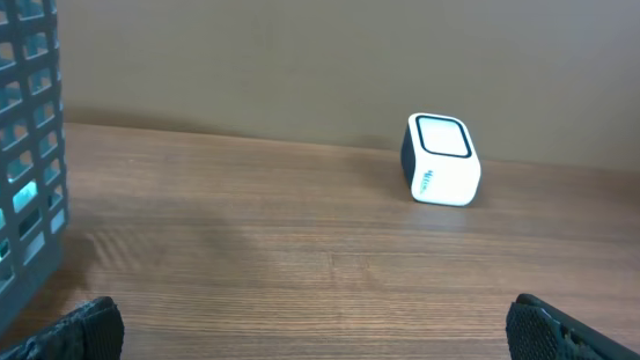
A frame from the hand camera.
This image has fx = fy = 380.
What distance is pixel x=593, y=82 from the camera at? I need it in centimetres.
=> 61.9 centimetres.
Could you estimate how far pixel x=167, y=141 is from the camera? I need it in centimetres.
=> 56.5 centimetres.
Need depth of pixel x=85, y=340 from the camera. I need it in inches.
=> 3.1 inches.
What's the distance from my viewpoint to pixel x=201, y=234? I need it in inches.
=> 15.4 inches.
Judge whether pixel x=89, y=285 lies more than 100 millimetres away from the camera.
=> Yes.
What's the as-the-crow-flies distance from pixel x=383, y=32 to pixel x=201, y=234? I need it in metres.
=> 0.387 metres.
